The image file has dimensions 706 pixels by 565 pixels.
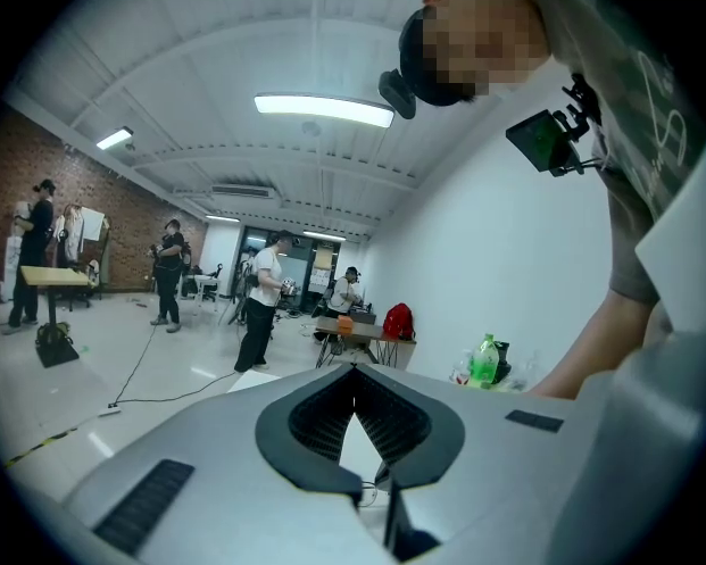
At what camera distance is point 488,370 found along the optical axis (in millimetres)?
464

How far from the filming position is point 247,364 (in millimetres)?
1595

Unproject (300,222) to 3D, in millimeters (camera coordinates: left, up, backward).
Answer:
(1419, 1642, -4422)

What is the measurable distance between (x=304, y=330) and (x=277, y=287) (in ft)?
7.761

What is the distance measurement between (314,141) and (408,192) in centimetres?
168.0

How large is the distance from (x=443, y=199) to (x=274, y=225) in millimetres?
4235

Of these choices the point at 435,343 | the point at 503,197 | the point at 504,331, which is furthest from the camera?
the point at 435,343

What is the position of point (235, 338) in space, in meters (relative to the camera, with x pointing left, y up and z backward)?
(1.920, -0.920, -2.434)

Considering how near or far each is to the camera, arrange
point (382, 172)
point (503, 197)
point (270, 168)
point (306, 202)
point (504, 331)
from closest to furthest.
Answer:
point (504, 331), point (503, 197), point (382, 172), point (270, 168), point (306, 202)

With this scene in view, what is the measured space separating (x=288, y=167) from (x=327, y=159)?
0.845 metres

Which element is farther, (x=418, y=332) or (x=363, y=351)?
(x=363, y=351)

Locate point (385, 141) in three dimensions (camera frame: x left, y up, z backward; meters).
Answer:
(-0.404, 1.714, -1.727)

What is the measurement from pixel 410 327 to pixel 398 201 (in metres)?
2.440

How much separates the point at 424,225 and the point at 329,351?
242.1 centimetres

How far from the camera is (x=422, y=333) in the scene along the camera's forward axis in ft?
5.133

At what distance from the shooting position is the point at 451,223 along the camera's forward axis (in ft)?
4.644

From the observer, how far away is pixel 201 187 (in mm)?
2906

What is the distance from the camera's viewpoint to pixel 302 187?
305.8 cm

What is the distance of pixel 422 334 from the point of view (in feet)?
5.084

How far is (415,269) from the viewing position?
1978mm

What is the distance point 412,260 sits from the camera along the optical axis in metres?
2.115

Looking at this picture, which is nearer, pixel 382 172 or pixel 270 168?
pixel 382 172

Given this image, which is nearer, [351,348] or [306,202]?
[351,348]
